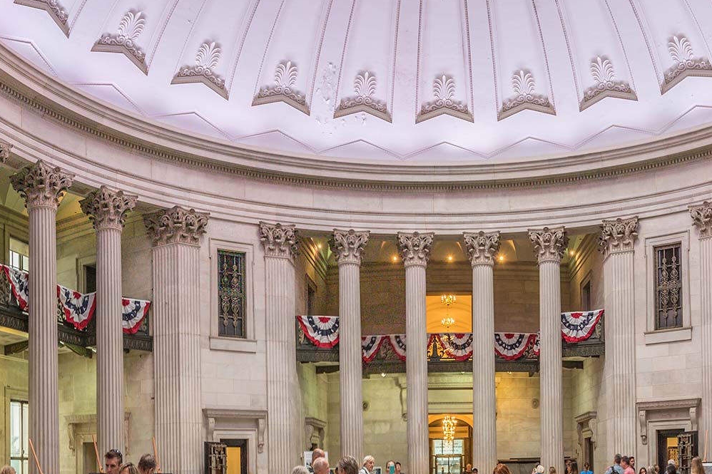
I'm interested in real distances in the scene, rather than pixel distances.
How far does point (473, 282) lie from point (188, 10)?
37.6 ft

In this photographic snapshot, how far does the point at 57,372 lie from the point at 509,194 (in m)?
13.7

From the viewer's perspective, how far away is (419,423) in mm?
31703

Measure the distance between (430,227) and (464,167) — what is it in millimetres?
2033

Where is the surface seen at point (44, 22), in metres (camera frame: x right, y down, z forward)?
(-6.95, -4.83, 26.13)

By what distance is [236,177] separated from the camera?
31000mm

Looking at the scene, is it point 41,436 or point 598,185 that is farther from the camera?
point 598,185

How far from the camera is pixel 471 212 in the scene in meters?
32.7

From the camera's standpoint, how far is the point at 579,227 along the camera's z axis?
31.7m

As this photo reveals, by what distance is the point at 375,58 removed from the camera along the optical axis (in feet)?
104

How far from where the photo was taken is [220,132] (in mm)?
30782

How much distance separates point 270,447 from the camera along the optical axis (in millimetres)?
30421

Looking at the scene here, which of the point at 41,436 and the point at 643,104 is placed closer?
the point at 41,436

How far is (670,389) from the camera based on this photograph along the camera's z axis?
96.3 feet

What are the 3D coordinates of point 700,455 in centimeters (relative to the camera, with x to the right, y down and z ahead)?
(863, 550, 2791)

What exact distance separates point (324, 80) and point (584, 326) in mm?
10216

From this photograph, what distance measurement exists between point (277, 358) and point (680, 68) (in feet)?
43.5

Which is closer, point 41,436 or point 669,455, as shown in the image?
point 41,436

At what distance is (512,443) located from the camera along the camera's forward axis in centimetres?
4052

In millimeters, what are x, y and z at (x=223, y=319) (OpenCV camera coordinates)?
(-3492, 2199, 30674)

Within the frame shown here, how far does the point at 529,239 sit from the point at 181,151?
10.3 meters
